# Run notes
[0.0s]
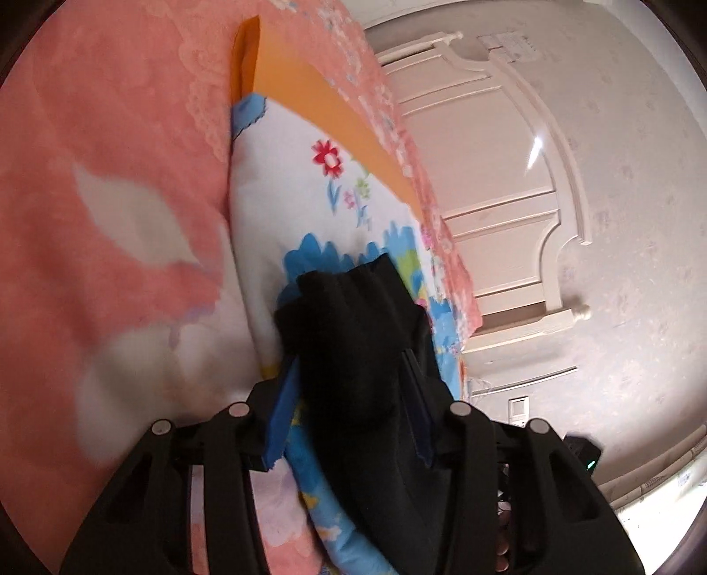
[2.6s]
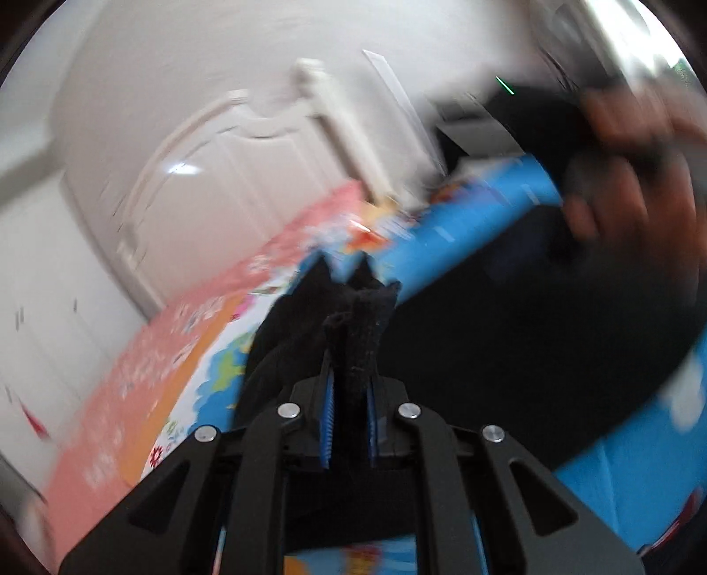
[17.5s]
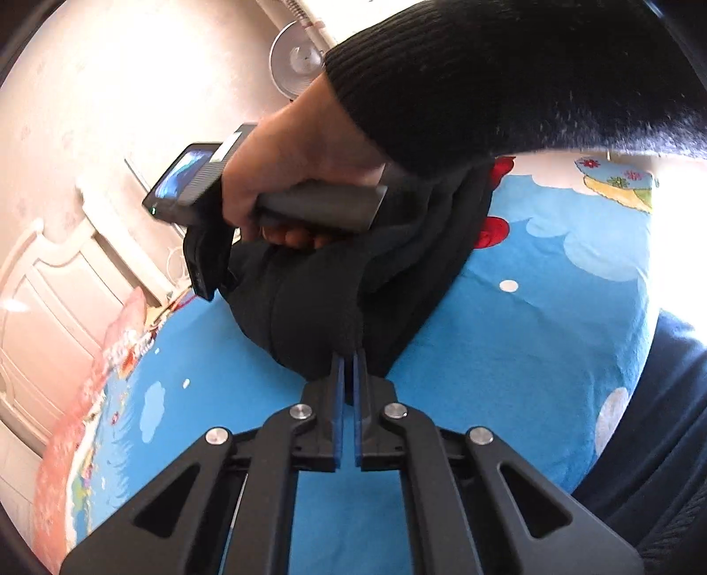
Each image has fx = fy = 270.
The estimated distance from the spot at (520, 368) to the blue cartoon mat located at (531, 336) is 2 cm.
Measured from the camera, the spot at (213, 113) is 70 cm away.
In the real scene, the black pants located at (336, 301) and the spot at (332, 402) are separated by 5 cm, point to point.
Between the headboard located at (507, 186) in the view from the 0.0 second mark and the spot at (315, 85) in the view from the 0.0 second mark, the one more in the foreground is the spot at (315, 85) in the view from the 0.0 second mark.
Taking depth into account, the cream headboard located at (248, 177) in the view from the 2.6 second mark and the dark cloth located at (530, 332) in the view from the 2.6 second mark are 103 cm apart.
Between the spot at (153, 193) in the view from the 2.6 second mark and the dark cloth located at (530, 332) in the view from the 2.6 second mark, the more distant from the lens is the spot at (153, 193) in the view from the 2.6 second mark.
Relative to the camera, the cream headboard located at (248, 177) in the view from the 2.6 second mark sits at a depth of 92 cm.
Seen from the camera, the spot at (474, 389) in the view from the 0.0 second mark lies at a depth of 96 cm.
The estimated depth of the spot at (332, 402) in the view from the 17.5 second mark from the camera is 8 cm.
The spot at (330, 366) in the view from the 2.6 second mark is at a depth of 11 cm.
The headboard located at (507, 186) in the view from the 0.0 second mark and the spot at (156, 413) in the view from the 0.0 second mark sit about 114 cm from each other.
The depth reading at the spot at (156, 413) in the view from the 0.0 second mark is 6 cm.
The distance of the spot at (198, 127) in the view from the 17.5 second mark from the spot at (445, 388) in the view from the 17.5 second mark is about 101 cm.
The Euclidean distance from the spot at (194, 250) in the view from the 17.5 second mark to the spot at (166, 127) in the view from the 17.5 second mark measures 85 cm.
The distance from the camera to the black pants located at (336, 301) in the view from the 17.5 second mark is 12 cm.
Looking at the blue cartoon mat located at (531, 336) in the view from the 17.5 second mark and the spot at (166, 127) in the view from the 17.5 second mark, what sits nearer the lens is the blue cartoon mat located at (531, 336) in the view from the 17.5 second mark.
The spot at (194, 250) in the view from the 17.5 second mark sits 20 cm from the camera.
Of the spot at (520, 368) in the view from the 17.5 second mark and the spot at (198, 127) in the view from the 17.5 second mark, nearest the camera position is the spot at (520, 368) in the view from the 17.5 second mark.
